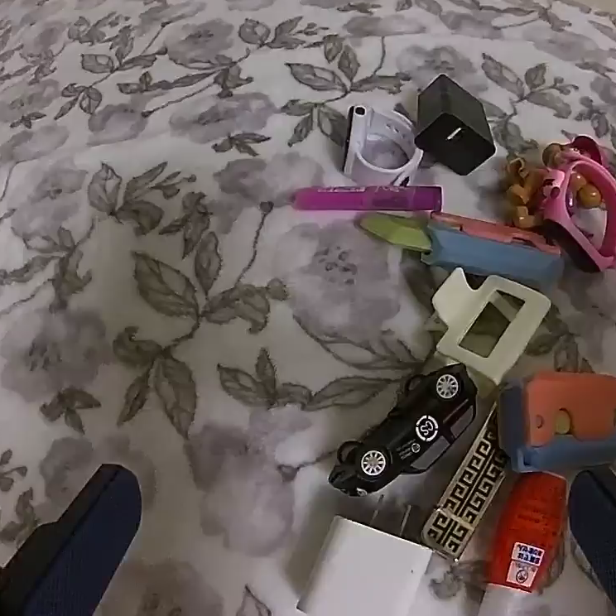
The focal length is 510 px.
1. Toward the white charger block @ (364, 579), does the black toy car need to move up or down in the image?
down
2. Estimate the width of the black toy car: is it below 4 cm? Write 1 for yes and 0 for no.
1
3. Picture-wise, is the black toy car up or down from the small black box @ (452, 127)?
down
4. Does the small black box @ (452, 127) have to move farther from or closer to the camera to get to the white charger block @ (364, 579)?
closer
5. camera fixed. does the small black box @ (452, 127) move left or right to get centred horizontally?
left
